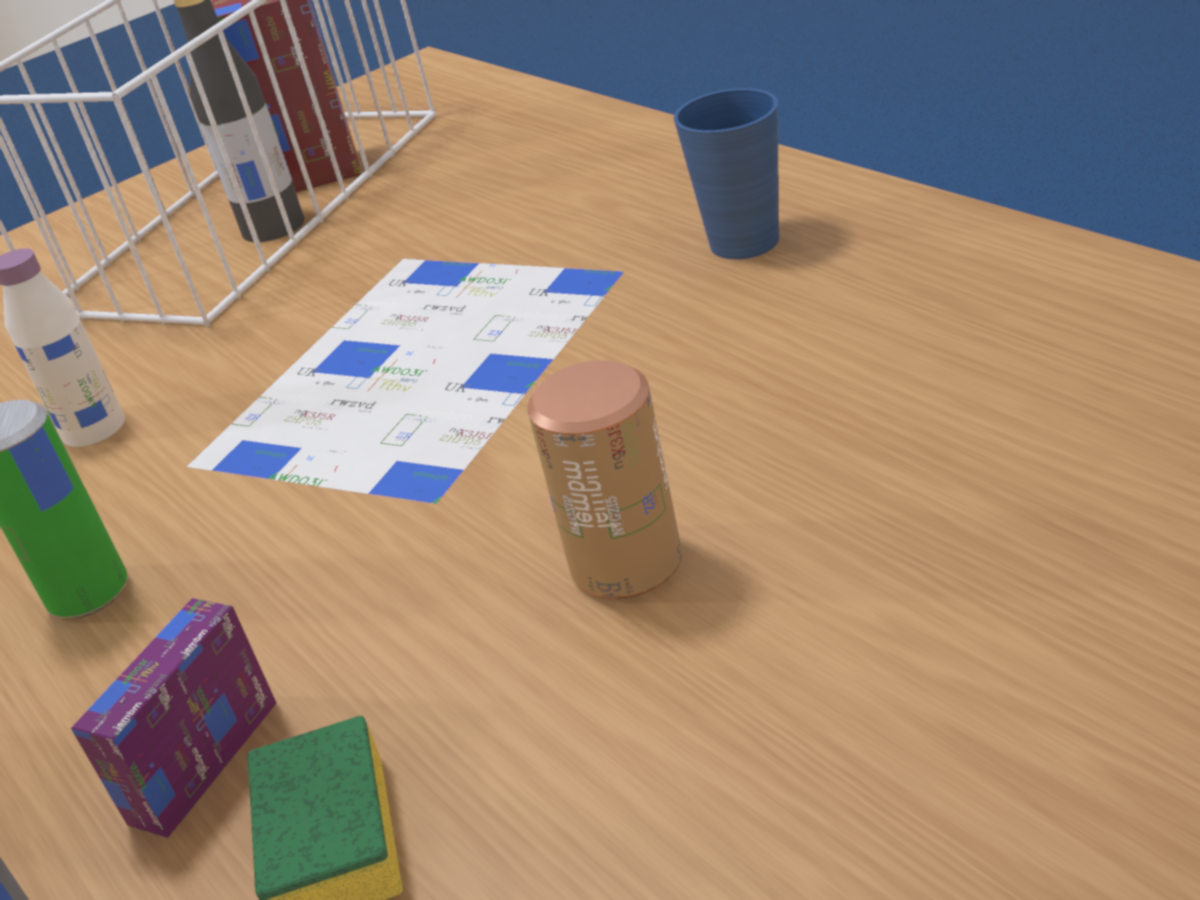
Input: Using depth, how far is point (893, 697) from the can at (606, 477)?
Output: 7.2 in
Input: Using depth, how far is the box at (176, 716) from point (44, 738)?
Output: 5.2 in
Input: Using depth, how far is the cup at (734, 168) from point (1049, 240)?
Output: 9.2 in
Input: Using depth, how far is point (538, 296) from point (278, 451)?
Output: 9.5 in
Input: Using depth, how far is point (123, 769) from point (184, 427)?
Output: 15.8 in
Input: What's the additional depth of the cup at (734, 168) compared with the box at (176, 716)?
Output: 12.9 in
